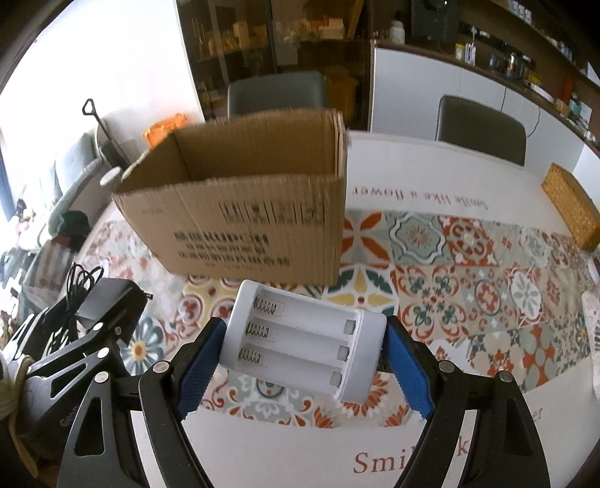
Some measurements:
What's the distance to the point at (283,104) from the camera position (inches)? 28.2 inches
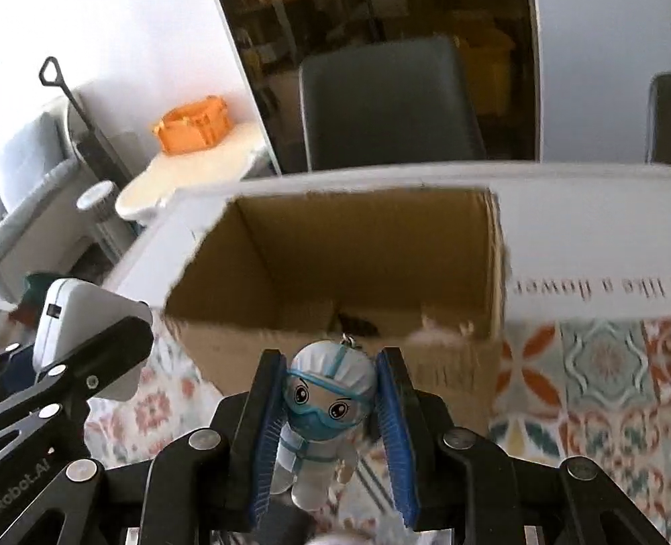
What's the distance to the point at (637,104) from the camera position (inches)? 30.4 inches
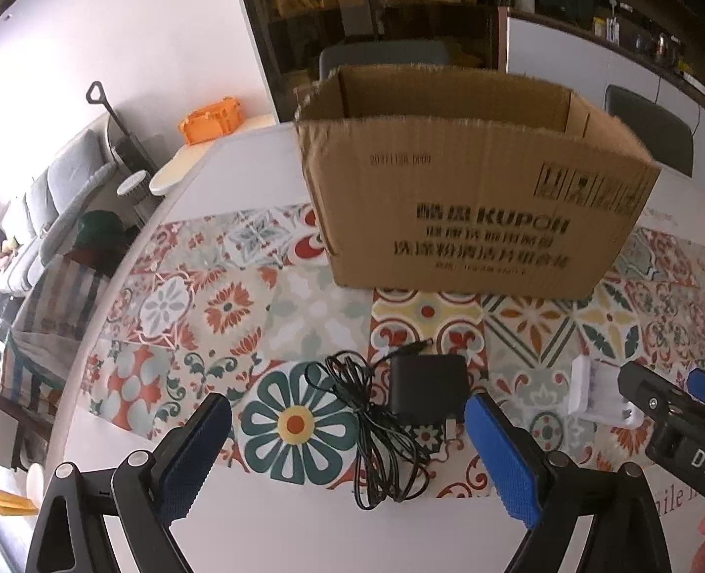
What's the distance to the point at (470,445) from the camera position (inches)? 6.8 inches
